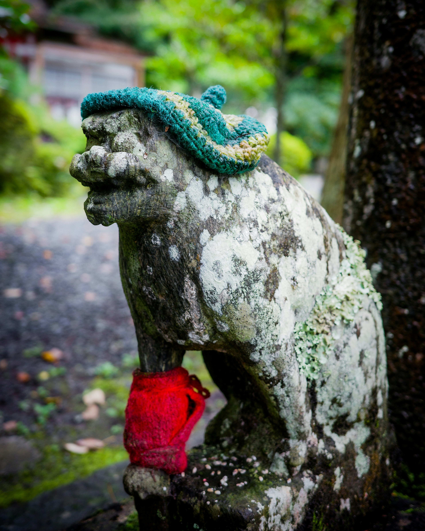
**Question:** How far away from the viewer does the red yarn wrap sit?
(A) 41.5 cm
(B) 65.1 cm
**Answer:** B

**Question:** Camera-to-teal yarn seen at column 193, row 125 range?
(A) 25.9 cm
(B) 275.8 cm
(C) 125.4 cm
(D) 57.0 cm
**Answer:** D

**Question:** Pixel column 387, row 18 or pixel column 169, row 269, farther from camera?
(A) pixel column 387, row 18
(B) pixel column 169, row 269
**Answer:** A

